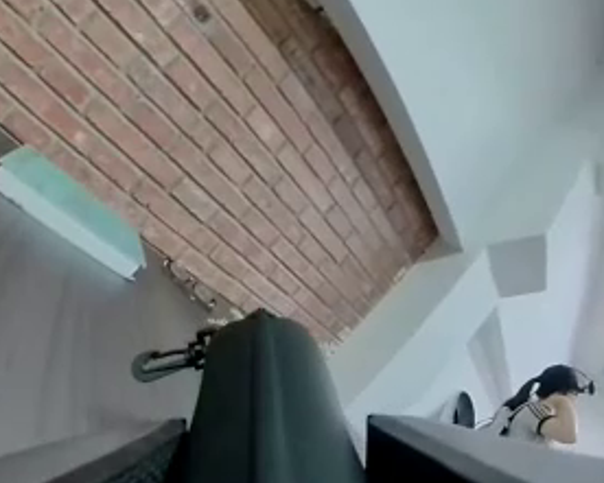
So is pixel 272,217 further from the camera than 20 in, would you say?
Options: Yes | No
Yes
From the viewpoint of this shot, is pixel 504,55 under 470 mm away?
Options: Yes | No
No
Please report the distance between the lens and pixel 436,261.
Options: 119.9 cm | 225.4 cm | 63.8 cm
119.9 cm
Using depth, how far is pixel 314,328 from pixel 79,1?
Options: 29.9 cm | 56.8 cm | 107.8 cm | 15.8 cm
107.8 cm
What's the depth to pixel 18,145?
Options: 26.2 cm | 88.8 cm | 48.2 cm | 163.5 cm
48.2 cm
